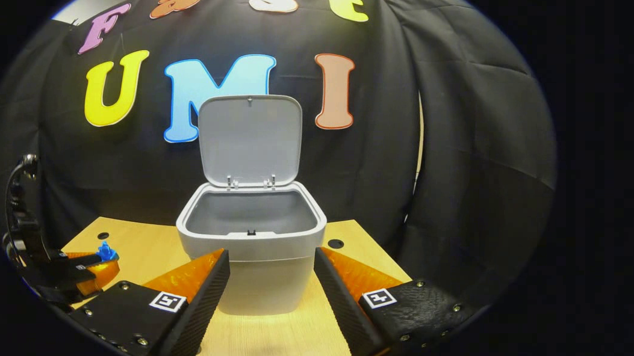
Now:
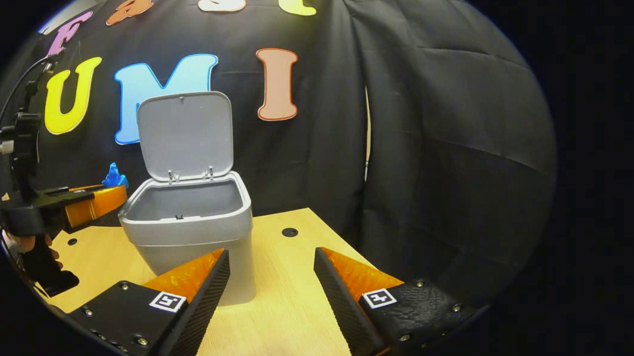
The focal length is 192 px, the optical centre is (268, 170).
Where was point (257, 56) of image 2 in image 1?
[315, 60]
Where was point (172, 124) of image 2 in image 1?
[237, 128]
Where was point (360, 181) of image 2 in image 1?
[408, 196]
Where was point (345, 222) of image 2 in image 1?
[388, 236]
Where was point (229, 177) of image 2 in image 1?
[292, 187]
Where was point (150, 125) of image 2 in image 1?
[212, 126]
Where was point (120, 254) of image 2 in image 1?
[157, 252]
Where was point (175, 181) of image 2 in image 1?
[234, 188]
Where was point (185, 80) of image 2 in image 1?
[242, 80]
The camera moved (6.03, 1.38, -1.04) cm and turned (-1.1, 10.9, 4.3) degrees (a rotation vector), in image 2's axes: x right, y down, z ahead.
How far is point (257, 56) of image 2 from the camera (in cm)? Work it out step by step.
In image 1: (315, 60)
Lens distortion: too large to triangulate
Estimated depth ≈ 52.5 cm
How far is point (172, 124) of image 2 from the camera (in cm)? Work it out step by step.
In image 1: (237, 128)
Lens distortion: too large to triangulate
Estimated depth ≈ 33.1 cm
